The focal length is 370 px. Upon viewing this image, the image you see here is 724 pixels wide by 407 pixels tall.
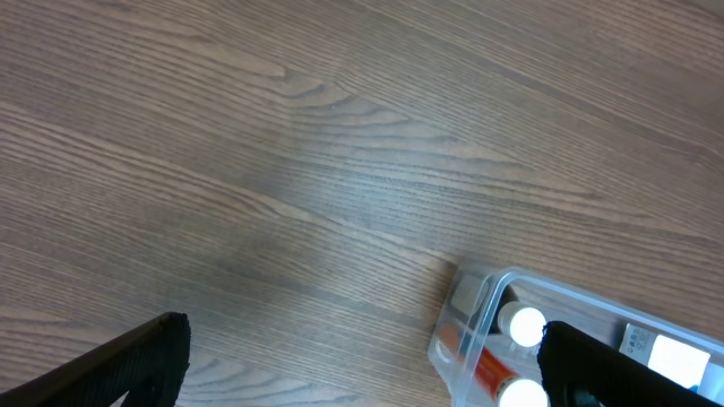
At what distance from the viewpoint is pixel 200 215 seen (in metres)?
0.341

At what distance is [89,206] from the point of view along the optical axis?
1.066 feet

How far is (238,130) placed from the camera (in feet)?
1.136

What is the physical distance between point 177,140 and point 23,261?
0.166m

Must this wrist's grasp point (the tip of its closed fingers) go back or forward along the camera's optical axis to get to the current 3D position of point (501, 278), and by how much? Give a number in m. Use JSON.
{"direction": "forward", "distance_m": 0.207}

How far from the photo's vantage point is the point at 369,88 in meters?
0.368

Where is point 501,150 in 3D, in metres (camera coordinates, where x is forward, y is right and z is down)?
(0.393, 0.148, -0.058)

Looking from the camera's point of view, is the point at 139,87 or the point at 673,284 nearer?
the point at 139,87

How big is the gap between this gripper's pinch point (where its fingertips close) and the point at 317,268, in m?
0.270

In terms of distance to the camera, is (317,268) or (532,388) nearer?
(532,388)

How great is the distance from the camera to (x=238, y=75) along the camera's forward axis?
0.346m

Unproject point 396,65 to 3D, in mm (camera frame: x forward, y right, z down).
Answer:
(373, 33, -142)

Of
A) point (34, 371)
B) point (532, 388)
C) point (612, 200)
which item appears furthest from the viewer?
point (612, 200)

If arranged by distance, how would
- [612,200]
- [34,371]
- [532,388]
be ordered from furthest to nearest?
[612,200] > [34,371] > [532,388]

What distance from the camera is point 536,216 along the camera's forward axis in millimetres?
401

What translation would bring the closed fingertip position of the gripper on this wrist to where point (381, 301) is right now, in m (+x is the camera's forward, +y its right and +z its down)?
(0.277, 0.019, 0.064)

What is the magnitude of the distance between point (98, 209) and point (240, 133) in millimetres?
142

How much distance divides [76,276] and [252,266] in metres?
0.153

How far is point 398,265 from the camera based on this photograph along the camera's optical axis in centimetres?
37.5

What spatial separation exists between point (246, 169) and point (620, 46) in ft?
1.439

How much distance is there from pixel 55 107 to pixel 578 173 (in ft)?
1.713

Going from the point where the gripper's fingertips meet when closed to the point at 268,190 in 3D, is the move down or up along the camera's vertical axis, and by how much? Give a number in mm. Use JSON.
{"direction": "up", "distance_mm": 47}

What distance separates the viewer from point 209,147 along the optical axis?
1.122 ft

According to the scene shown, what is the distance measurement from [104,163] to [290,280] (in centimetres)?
19.8

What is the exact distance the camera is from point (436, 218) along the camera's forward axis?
381 mm

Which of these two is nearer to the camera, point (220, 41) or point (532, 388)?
point (532, 388)

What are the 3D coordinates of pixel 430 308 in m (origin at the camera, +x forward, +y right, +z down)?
(0.381, 0.069, 0.107)
